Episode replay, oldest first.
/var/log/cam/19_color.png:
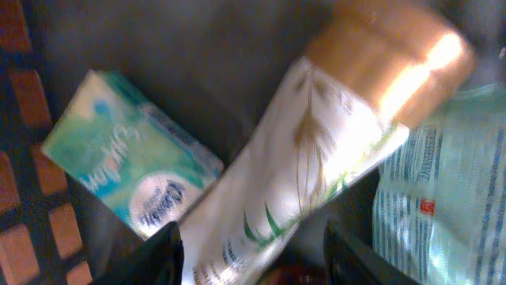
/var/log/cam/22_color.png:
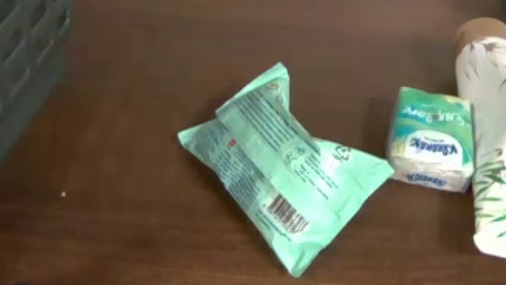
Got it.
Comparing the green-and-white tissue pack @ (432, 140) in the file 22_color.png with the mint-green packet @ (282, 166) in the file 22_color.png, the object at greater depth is the green-and-white tissue pack.
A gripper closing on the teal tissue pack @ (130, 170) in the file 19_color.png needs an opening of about 2.0 inches.
